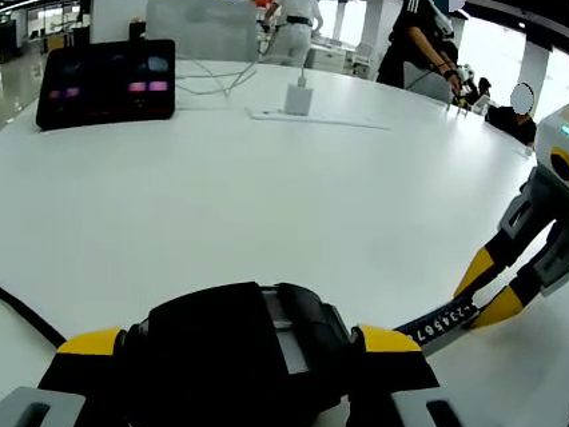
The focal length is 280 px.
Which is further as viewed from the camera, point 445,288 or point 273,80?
point 273,80

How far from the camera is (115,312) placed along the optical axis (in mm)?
144

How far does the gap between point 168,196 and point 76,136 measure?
0.213m

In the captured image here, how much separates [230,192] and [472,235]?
297mm

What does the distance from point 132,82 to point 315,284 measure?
39.9cm

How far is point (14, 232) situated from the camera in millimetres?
159

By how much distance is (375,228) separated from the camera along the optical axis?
269 mm

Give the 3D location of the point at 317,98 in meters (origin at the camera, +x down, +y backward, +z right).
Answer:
(-0.281, -0.650, 0.086)

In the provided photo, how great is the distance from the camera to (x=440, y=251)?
0.260 metres

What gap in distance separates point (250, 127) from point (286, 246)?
0.827 ft

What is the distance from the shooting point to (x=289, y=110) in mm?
485

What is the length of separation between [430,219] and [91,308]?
0.341 m

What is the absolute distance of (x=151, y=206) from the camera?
0.754 ft

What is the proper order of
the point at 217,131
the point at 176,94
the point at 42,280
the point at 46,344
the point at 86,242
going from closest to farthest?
the point at 46,344 → the point at 42,280 → the point at 86,242 → the point at 217,131 → the point at 176,94

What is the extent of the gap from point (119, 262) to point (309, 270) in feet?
0.458

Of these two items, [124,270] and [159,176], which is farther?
[159,176]

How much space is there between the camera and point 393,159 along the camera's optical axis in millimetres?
427

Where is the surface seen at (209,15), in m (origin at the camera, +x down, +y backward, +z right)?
(-0.765, -0.864, -0.267)

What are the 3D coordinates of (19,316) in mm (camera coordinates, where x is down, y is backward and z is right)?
(71, -111, -166)

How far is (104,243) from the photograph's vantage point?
0.183m

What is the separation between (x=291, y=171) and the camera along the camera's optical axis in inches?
12.83

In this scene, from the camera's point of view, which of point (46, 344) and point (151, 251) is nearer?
point (46, 344)

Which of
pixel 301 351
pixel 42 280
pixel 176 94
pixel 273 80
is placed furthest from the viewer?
pixel 273 80
